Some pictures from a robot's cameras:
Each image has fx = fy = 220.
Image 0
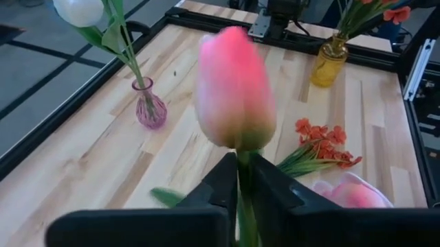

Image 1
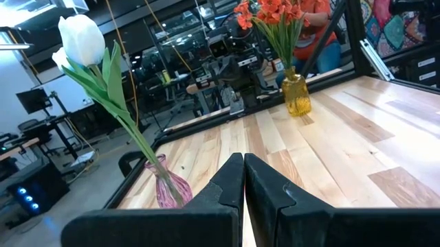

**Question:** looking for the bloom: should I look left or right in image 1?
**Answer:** left

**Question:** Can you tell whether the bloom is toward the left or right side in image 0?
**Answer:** left

